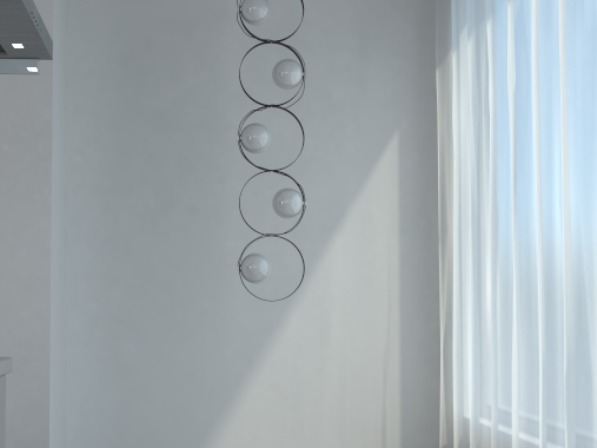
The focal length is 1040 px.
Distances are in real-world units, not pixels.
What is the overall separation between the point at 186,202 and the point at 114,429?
54.1 inches

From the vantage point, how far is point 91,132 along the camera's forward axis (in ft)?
19.8

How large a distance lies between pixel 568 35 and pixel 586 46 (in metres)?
0.11

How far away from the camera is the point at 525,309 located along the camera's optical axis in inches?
179

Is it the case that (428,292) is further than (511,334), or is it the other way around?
(428,292)

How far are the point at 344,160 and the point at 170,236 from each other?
1.12 m

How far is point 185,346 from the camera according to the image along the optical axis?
5997 mm

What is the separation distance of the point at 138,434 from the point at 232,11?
2.53 m

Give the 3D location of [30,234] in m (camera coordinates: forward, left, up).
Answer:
(5.10, 1.33, -0.05)

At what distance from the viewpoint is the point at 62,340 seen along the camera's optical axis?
18.5ft

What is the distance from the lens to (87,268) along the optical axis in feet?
19.6

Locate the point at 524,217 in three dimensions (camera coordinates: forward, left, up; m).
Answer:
(4.58, -0.97, 0.03)

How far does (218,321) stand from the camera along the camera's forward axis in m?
6.03

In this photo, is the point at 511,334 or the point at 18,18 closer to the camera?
the point at 18,18

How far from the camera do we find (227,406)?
19.7 ft

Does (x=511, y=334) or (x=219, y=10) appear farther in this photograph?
(x=219, y=10)

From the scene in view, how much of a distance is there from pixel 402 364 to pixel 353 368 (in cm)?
28

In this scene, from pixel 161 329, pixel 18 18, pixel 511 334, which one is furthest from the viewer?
pixel 161 329

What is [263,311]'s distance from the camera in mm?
6061

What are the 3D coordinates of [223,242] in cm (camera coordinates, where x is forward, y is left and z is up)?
(607, 44, -11)

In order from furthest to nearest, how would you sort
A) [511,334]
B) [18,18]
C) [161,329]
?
1. [161,329]
2. [511,334]
3. [18,18]

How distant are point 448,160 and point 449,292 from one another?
732 mm

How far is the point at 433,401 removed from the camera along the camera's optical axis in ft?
20.1
